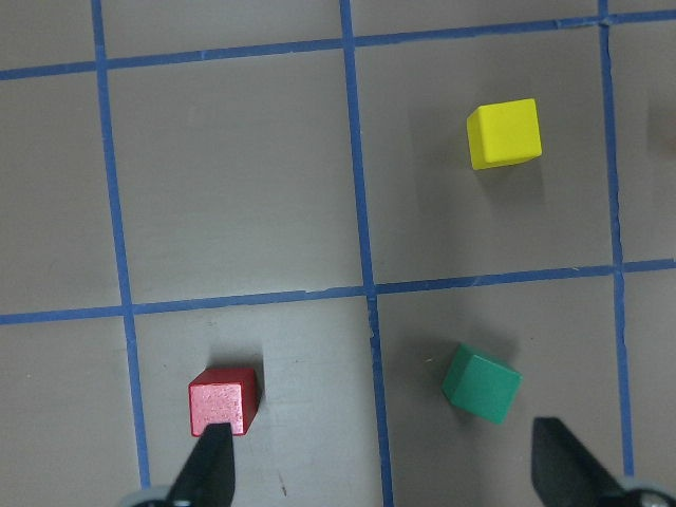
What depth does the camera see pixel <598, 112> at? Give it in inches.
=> 18.4
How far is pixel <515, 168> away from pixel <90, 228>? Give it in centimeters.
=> 41.7
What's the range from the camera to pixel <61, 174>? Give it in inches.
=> 18.8
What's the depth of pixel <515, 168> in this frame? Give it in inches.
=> 18.5
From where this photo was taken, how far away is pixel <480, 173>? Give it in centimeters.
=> 47.1
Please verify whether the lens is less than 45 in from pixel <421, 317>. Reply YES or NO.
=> YES
